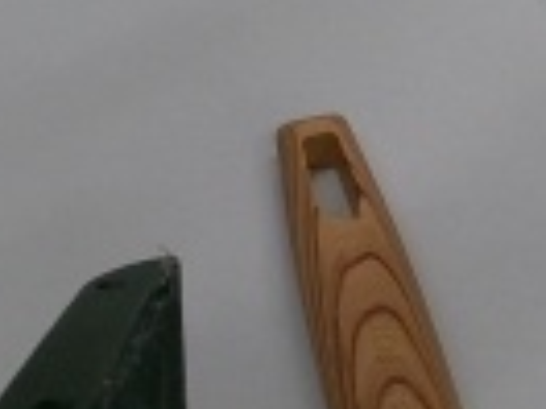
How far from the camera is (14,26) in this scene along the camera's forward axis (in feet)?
0.718

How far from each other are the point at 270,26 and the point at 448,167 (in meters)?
0.055

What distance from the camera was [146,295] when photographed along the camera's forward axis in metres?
0.095

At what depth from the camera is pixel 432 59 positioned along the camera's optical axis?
0.210 meters

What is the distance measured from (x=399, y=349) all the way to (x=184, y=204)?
0.061m

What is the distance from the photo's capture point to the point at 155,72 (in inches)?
8.31

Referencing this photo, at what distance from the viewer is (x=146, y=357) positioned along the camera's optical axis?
8.9cm

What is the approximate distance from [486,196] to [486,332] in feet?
0.104

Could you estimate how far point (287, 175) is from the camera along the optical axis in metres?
0.187

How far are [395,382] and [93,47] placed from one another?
11.1 cm

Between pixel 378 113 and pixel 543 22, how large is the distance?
4.8 cm

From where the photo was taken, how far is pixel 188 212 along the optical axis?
0.631 ft

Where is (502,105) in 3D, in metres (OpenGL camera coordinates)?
(0.052, 0.022, -0.204)

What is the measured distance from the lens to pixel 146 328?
9.1 cm

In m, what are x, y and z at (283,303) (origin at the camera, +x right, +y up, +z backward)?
(0.002, -0.020, -0.181)

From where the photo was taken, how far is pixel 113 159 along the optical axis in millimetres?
199

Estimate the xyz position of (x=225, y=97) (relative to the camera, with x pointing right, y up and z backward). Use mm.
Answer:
(-10, 24, -207)
